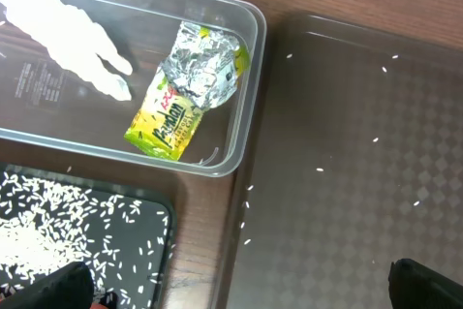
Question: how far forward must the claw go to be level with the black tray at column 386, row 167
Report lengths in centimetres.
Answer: about 21.8 cm

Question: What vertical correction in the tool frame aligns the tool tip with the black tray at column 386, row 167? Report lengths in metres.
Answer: down by 0.070 m

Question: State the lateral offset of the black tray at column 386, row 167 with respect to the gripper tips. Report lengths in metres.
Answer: right by 0.149 m

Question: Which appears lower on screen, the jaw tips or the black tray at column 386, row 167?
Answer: the jaw tips

